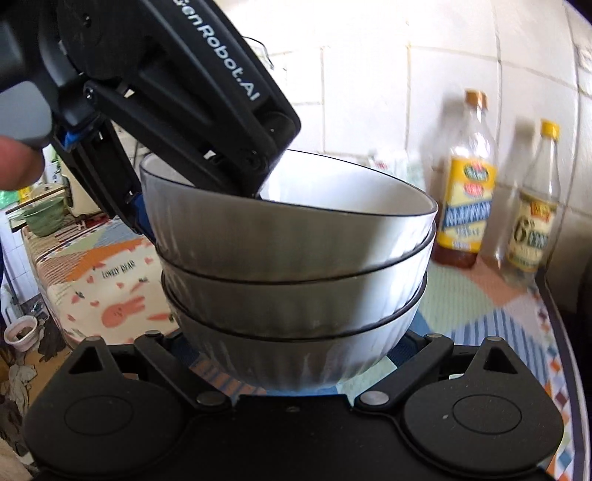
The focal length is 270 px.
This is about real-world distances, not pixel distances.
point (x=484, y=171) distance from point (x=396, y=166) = 15.3 centimeters
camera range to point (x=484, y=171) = 32.5 centimeters
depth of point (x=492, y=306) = 29.4 centimeters
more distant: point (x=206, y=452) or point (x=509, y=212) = Point (x=509, y=212)
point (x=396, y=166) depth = 43.2 centimeters
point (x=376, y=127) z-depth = 44.7 centimeters
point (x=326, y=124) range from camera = 49.3 centimeters
